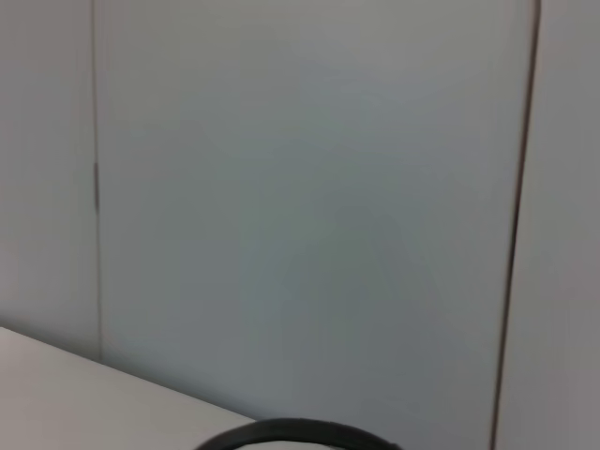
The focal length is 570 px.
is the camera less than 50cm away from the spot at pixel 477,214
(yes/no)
yes
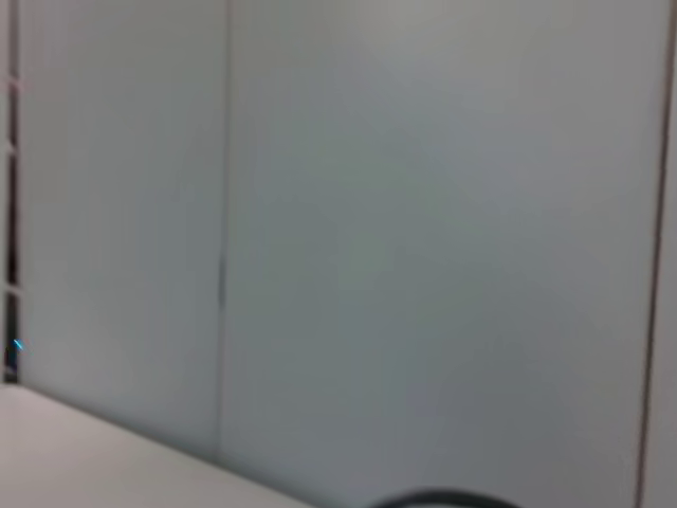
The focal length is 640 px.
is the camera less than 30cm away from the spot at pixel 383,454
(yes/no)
no
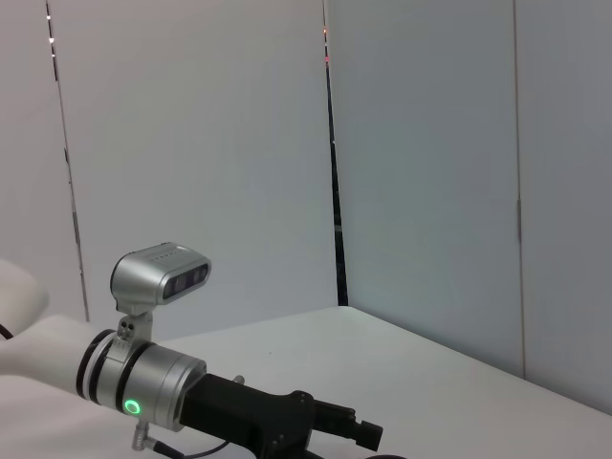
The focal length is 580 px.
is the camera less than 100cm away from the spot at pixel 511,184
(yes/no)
yes
